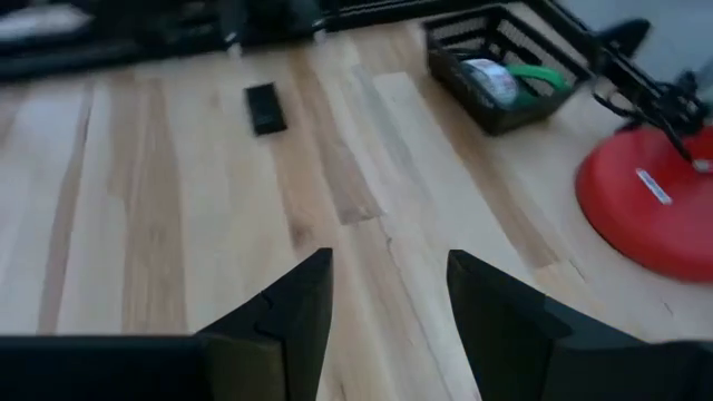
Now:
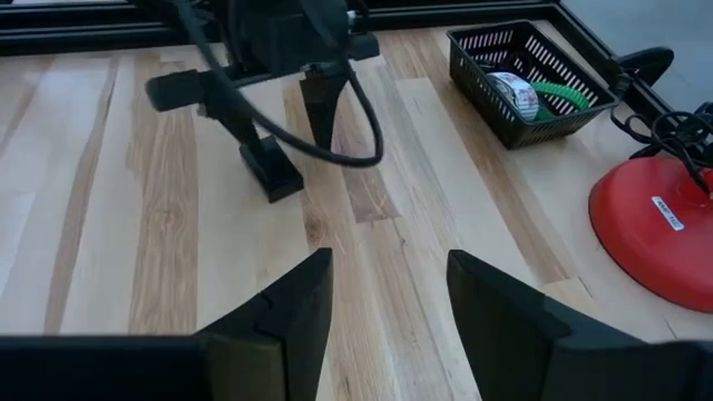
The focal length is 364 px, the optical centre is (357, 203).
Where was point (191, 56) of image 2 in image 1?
[168, 72]
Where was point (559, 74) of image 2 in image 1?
[535, 55]
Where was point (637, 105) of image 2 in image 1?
[619, 79]
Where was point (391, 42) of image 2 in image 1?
[365, 39]
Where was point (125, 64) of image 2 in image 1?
[100, 85]
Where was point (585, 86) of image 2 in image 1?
[562, 65]
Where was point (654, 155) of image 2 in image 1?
[637, 128]
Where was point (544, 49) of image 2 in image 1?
[518, 32]
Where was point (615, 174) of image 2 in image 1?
[600, 151]
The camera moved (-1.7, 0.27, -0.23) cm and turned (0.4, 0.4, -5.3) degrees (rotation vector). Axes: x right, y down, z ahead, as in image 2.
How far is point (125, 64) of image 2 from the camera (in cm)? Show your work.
Same point in image 1: (100, 85)
Lens distortion: small
Without the rotation = (100, 85) rotated by (-0.4, -0.4, 5.3) degrees = (109, 64)
Parallax in x = 109 - 125 = -16 px
Pixels from centre = 109 - 357 = -248 px
Depth = (focal length * move right - pixels from centre * move ahead) / parallax = (364 * (-1.7) - (-248) * (-0.23)) / (-16) = (-618.8 - 57.04) / (-16) = -675.84 / (-16) = 42.2 cm
